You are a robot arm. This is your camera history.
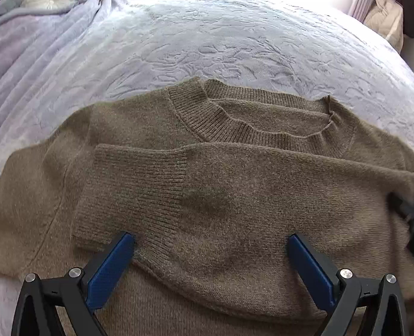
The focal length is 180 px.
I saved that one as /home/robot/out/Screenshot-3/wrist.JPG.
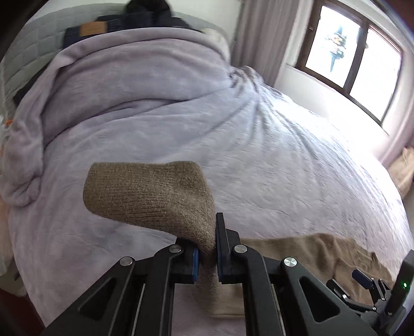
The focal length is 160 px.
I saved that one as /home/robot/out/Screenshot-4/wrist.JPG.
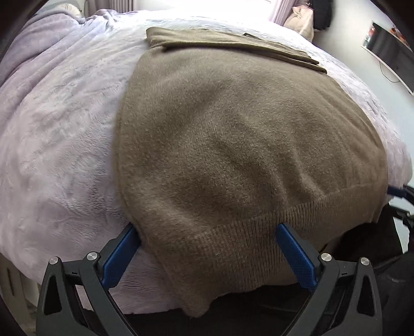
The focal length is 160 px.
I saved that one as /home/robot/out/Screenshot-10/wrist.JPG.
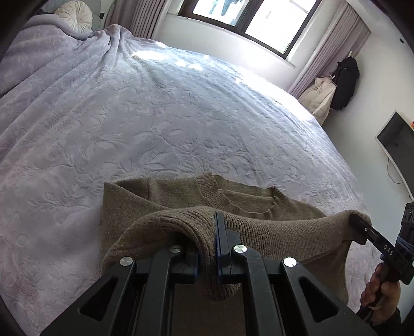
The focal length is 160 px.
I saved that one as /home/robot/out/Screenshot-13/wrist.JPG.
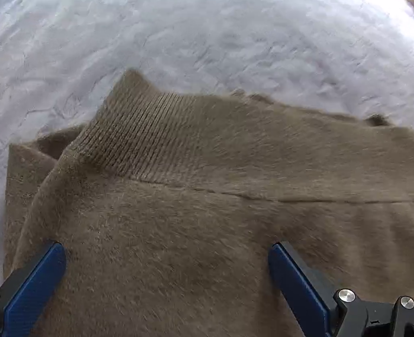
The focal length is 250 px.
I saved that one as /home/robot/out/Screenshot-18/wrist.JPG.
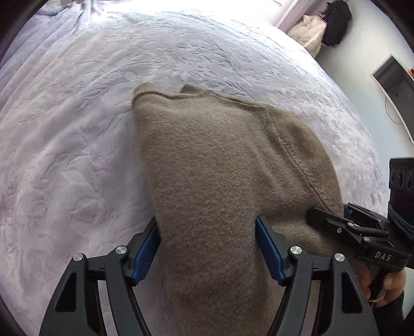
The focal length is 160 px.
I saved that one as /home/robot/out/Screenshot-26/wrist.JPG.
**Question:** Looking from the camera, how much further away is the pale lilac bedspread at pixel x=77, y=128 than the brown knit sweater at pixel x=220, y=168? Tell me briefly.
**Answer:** Depth difference is 3 centimeters.

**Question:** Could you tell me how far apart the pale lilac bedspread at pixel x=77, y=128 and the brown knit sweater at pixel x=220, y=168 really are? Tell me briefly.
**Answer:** Best guess: 18 centimeters.

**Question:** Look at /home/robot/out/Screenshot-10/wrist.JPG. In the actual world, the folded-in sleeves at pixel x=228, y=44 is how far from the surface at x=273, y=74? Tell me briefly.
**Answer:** About 12 centimeters, straight-line.

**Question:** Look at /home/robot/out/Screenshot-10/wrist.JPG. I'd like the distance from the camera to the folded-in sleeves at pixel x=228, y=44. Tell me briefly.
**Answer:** Estimated at 22 centimeters.

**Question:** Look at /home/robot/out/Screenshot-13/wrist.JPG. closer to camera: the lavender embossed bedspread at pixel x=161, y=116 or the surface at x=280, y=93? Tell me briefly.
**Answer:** The lavender embossed bedspread at pixel x=161, y=116 is nearer.

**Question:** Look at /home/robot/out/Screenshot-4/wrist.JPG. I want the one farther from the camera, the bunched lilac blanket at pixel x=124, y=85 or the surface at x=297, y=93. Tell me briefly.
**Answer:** The surface at x=297, y=93.

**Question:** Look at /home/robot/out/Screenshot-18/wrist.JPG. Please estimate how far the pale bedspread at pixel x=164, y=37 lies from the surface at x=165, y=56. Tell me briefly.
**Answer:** About 4 centimeters, straight-line.

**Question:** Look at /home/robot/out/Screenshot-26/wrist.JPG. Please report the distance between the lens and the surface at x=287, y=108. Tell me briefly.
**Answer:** 28 centimeters from the camera.

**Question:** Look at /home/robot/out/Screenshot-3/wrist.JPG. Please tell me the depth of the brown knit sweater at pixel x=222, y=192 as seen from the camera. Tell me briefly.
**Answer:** Estimated at 11 centimeters.

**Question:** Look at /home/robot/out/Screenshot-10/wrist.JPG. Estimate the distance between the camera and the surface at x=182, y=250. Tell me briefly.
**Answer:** The surface at x=182, y=250 sits about 9 centimeters away.

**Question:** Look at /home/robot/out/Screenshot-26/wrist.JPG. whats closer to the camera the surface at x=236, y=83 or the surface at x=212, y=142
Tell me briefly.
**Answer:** The surface at x=212, y=142 is nearer the lens.

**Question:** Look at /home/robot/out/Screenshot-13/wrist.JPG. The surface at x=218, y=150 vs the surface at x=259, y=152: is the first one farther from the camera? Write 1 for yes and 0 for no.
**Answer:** 0

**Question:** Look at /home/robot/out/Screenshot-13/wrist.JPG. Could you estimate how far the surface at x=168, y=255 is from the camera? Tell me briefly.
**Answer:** Looks like 7 centimeters.

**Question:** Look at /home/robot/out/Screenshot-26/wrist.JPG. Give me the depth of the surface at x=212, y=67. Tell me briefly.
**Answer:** Approximately 25 centimeters.

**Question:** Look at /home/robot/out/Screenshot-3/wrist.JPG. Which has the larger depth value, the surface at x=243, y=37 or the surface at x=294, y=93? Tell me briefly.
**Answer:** The surface at x=243, y=37 is further.

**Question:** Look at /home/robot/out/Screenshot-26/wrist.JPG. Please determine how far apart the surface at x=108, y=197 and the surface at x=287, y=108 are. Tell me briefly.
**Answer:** Around 33 centimeters.

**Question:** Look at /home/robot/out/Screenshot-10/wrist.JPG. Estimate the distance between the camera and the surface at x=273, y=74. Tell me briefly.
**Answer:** Around 18 centimeters.

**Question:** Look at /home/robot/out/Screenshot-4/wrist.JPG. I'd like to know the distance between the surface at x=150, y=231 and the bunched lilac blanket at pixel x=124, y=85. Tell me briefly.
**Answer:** I'd say 31 centimeters.

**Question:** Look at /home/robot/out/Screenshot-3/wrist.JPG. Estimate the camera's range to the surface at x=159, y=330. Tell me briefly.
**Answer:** Its depth is about 7 centimeters.

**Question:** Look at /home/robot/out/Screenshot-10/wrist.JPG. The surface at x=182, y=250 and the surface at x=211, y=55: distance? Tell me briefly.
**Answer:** About 25 centimeters, straight-line.

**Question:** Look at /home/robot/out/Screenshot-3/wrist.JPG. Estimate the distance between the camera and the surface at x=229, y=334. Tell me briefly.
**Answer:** Estimated at 7 centimeters.

